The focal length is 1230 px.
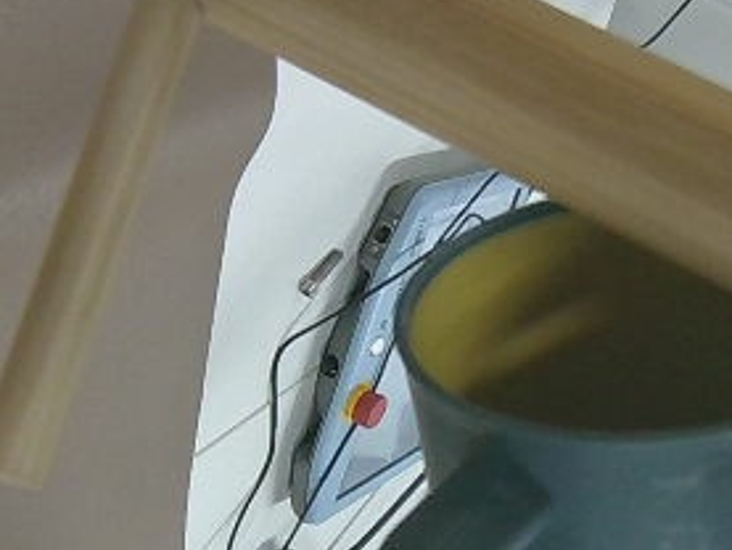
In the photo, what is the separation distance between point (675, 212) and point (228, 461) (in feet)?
2.43

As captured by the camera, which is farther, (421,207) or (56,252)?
(421,207)

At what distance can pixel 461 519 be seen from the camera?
16.4 centimetres

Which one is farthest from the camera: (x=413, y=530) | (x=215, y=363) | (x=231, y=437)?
(x=231, y=437)

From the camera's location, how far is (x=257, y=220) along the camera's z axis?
754 mm

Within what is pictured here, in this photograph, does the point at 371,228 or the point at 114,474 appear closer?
the point at 114,474

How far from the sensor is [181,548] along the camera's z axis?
0.60 meters

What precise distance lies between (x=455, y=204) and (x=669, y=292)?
0.73 meters

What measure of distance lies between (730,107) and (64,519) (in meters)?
0.40

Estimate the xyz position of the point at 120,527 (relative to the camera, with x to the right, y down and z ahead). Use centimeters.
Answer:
(-10.8, 11.2, 54.8)

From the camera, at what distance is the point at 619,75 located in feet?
0.55

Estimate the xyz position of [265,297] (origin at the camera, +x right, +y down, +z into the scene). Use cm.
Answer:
(-6.4, 1.5, 81.0)

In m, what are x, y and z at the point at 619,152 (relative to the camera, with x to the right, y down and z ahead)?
(0.034, -0.017, 0.165)

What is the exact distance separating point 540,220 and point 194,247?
0.30 meters

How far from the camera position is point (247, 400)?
857 millimetres

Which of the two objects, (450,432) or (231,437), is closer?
(450,432)

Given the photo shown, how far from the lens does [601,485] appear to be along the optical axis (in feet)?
0.54

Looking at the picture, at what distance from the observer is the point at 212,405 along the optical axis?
817mm

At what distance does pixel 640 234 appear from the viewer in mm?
169

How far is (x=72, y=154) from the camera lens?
40.6 cm

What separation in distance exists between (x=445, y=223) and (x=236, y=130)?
46.2 cm

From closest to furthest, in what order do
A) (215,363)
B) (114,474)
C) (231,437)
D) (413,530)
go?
(413,530) → (114,474) → (215,363) → (231,437)

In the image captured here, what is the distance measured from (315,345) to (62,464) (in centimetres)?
42.8
